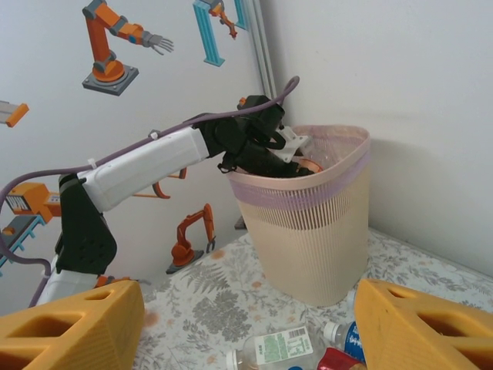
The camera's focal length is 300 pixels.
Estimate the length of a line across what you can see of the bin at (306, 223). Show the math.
True span ≈ 24.9 cm
Edge pixels: (242, 215), (367, 215)
Span in pixels = 367 - 242 = 125 px
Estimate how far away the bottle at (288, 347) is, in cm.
54.1
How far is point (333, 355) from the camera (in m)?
0.45
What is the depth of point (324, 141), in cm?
66.7
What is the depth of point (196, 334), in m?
0.62
